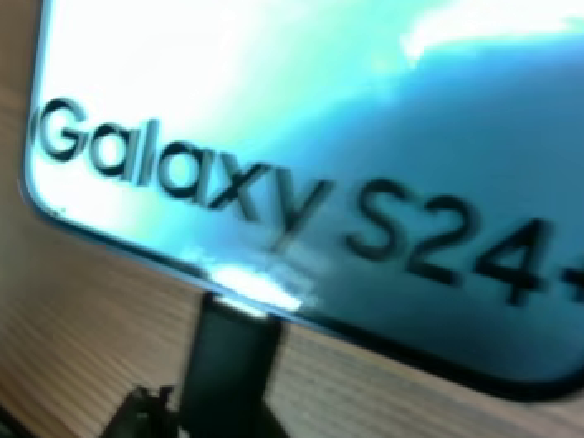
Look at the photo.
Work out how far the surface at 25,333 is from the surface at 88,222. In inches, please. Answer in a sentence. The segment joining the surface at 25,333 and the surface at 88,222 has a length of 13.6in.
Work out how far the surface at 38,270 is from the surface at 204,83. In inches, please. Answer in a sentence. The segment joining the surface at 38,270 and the surface at 204,83 has a length of 13.7in.
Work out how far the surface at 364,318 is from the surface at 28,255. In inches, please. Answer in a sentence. The segment joining the surface at 364,318 and the surface at 28,255 has a length of 14.4in.
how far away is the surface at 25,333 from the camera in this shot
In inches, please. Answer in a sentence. Relative to the camera, the surface at 25,333 sits at a depth of 14.3in.
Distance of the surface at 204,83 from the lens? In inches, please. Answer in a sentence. From the viewpoint of this photo, the surface at 204,83 is 2.6in away.
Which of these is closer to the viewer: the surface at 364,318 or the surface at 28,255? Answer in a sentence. Of the surface at 364,318 and the surface at 28,255, nearest the camera position is the surface at 364,318.
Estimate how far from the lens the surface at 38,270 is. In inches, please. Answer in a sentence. The surface at 38,270 appears at a camera distance of 14.4in.
